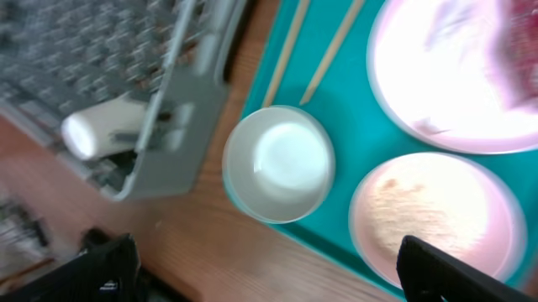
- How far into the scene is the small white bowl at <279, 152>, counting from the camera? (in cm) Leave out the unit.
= 32.3
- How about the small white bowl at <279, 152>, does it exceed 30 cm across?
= no
